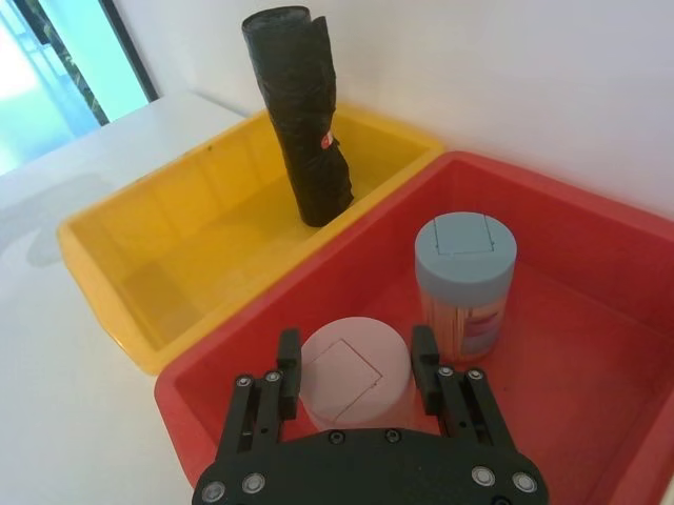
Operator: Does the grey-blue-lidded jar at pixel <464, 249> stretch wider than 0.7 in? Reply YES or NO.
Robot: YES
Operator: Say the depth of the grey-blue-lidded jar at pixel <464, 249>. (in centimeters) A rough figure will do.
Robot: Close to 20 cm.
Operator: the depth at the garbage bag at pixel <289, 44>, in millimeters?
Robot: Approximately 241 mm.
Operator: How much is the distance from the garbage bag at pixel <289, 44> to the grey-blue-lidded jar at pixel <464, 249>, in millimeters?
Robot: The distance is about 156 mm.
